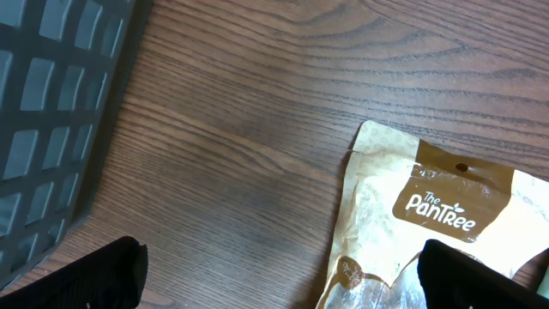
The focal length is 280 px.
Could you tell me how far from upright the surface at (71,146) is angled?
~9 deg
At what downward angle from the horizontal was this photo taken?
~81 deg
